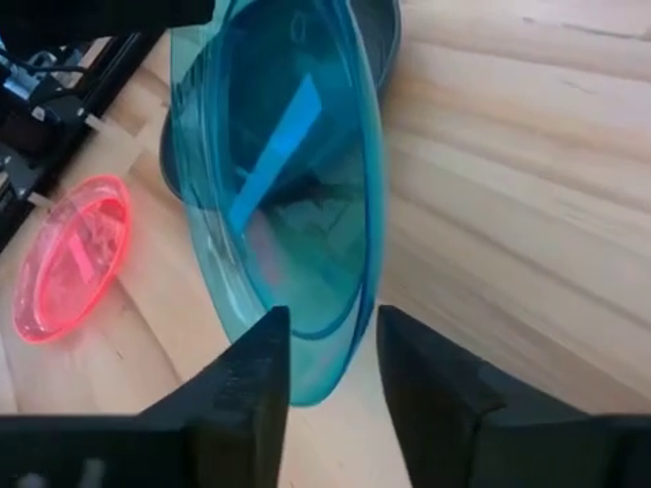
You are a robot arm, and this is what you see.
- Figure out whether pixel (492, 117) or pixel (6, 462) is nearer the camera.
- Pixel (6, 462).
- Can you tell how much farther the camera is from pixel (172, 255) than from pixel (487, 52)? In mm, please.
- 64 mm.
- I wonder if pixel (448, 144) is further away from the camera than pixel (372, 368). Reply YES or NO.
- YES.
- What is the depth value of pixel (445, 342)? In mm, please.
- 85 mm.
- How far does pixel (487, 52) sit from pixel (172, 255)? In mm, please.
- 238 mm.
